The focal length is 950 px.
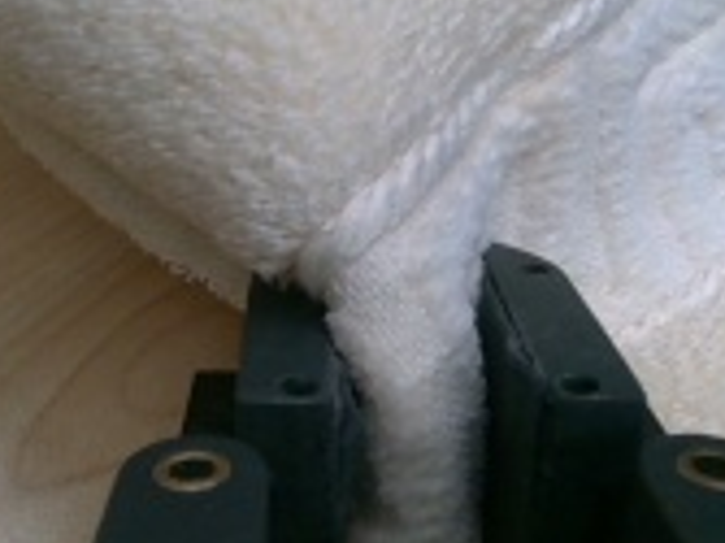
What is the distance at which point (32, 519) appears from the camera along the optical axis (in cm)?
12.8

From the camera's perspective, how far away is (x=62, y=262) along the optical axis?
0.15m

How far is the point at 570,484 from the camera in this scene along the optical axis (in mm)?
78

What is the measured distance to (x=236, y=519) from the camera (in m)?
0.07

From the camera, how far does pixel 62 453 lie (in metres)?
0.13

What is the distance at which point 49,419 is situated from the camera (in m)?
0.14
